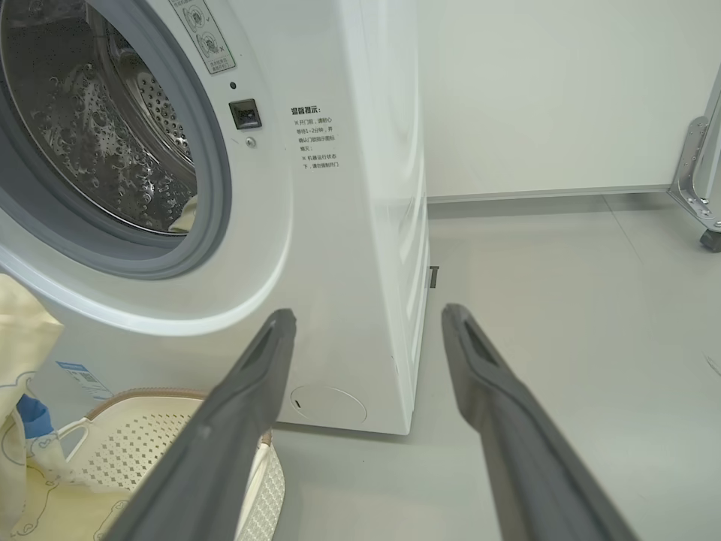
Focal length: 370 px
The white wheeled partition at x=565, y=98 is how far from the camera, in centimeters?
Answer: ~71.3 cm.
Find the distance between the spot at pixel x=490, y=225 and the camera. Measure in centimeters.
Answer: ~90.4 cm.
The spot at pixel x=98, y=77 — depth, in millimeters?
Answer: ~532 mm.
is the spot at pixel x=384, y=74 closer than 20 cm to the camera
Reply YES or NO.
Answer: NO.
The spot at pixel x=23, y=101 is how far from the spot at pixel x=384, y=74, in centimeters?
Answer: ~44.7 cm.
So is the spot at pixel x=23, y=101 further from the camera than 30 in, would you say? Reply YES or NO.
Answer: NO.
